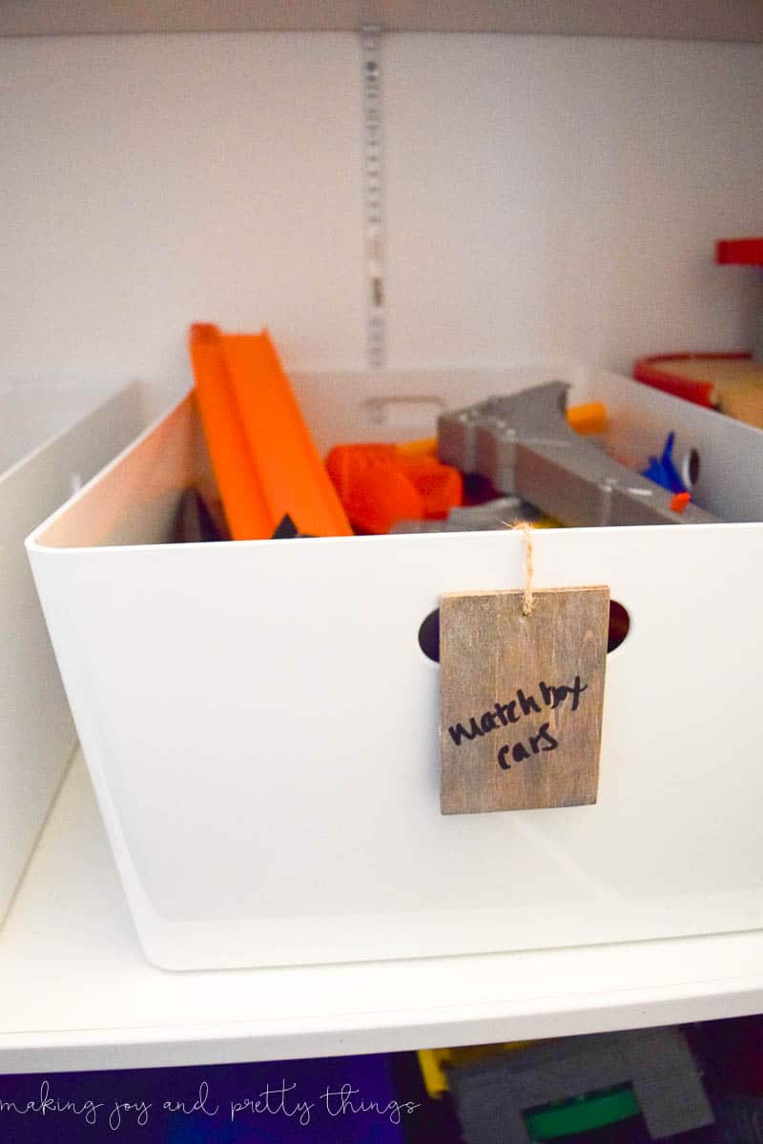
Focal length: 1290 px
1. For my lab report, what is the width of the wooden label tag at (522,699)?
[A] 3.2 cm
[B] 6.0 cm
B
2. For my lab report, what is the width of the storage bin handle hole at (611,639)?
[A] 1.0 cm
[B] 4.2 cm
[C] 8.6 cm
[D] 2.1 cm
C
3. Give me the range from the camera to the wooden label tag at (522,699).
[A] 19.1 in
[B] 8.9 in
A
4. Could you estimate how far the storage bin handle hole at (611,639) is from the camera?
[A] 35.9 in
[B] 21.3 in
B
